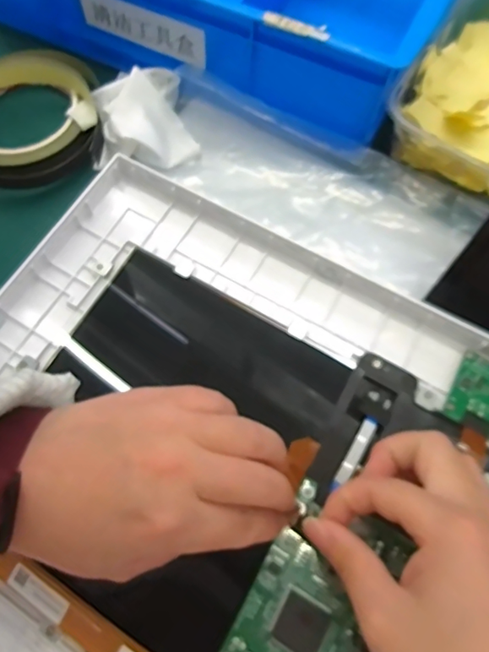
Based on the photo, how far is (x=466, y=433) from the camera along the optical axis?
258 millimetres

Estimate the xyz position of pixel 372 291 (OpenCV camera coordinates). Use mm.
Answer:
(71, -20, 276)

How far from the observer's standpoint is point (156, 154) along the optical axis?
0.304m

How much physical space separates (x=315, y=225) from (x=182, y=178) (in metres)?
0.092

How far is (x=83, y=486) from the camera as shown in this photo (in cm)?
18.3

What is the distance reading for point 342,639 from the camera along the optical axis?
0.222 metres

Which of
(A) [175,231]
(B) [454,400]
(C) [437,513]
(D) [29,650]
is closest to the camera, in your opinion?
(C) [437,513]

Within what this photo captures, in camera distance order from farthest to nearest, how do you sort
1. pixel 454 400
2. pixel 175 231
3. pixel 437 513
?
pixel 175 231
pixel 454 400
pixel 437 513

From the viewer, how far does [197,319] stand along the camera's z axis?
93.9 cm

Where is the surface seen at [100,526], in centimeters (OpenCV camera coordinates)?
(-5.3, 7.2, 18.1)

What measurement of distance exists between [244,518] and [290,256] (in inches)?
5.78

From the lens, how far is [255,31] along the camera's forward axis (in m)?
0.272

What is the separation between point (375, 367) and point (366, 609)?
11.5 cm

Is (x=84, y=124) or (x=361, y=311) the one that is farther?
(x=84, y=124)

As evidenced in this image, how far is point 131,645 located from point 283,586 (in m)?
0.069

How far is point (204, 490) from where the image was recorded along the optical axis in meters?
0.190

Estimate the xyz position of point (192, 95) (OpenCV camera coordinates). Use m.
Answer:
(-0.038, -0.167, 0.335)

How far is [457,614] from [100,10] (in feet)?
1.245

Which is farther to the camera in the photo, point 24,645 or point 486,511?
point 24,645

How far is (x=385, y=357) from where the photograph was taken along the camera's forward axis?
275 millimetres

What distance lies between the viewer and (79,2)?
1.032ft

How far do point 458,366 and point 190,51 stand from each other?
256 millimetres
